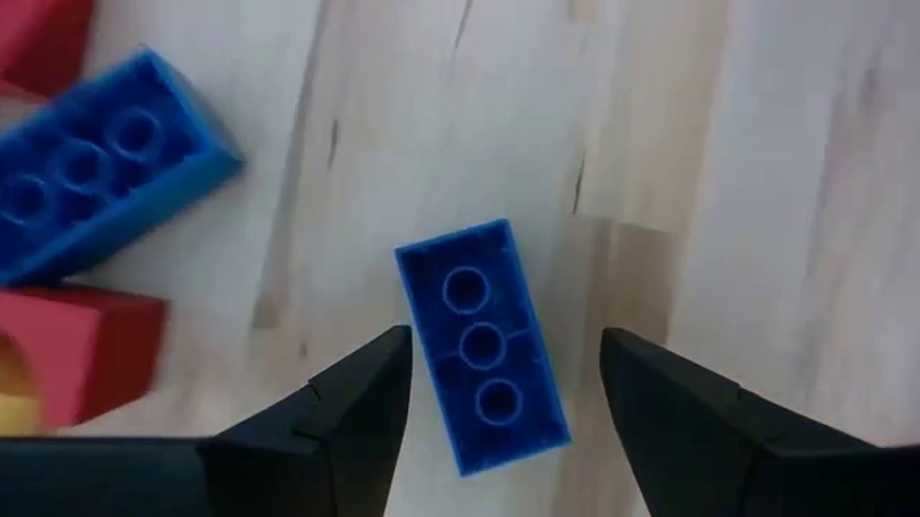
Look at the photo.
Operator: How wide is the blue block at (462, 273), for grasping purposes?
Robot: 3.2 centimetres.
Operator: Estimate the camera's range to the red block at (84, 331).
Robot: 11.4 centimetres.
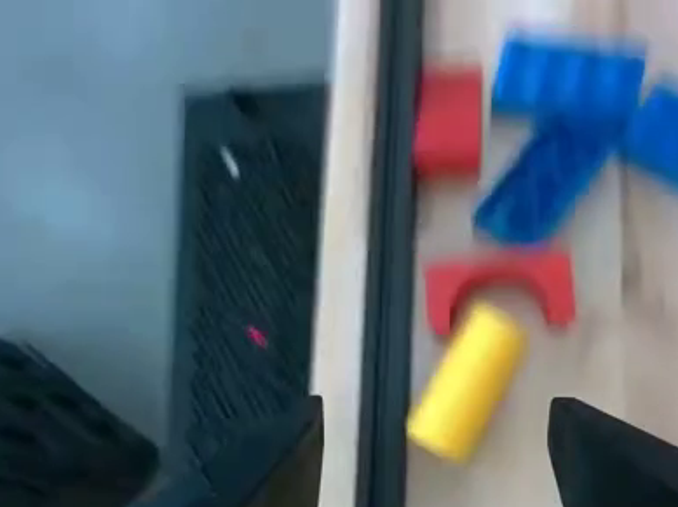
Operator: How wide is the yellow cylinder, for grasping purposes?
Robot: 2.9 centimetres.
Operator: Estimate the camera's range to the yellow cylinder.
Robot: 23.1 centimetres.
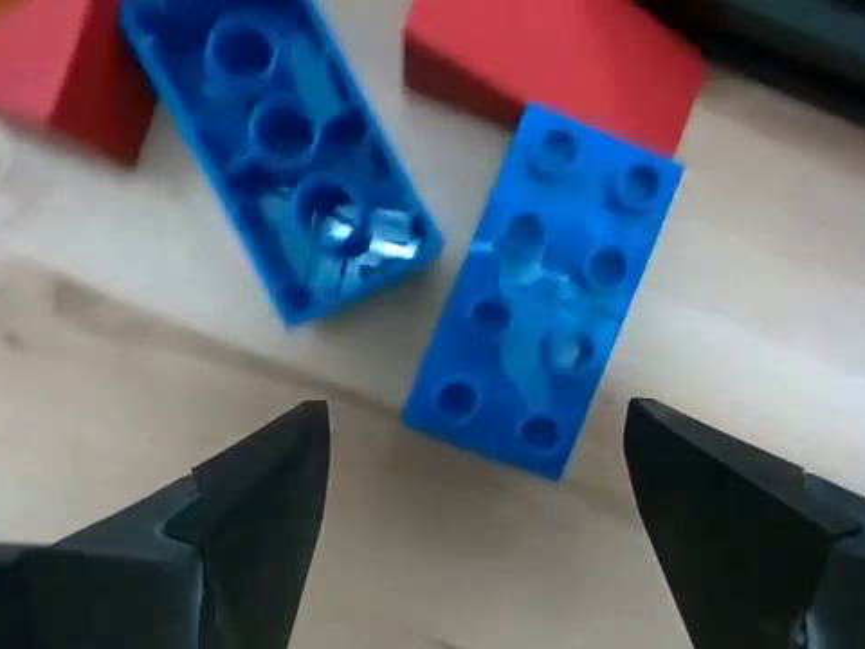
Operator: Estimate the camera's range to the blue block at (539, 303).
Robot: 10.5 centimetres.
